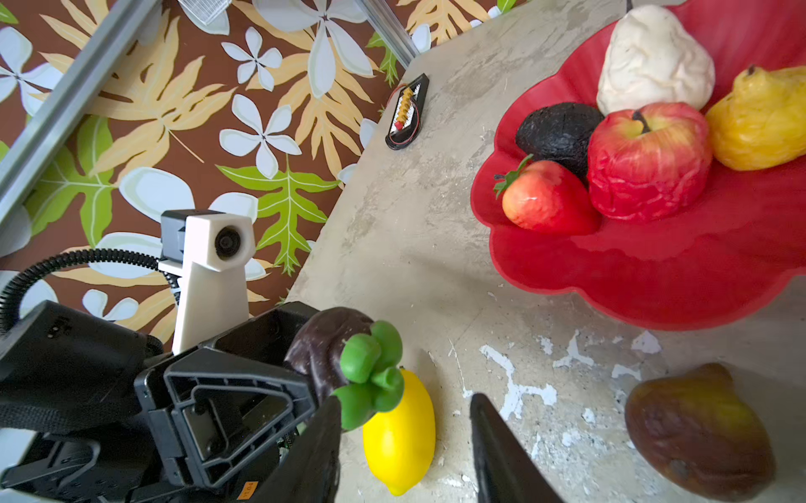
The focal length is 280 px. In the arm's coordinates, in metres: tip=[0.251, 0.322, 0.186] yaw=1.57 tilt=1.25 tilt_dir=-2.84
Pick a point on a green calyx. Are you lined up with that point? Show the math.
Green calyx: pixel (370, 374)
Where the gripper would land if lowered vertically: (567, 450)
Offset right in the image ≈ -0.038 m
Offset up in the image ≈ 0.023 m
Image right, in the arm's axes = (cos(yaw), sin(yaw)) = (cos(1.57), sin(1.57)) = (0.001, 1.000)
Image up, in the arm's axes = (-sin(yaw), cos(yaw)) = (-1.000, 0.001)
Move = offset right × image right + offset up × image up = -0.038 × (0.001, 1.000) + 0.023 × (-1.000, 0.001) = (-0.023, -0.038) m
Goal = tip + move = (0.251, 0.322) + (-0.023, -0.038) = (0.228, 0.284) m
Distance to move = √((-0.023)² + (-0.038)²) = 0.044 m
Lined up (within 0.02 m)? 0.044 ≥ 0.02, so no
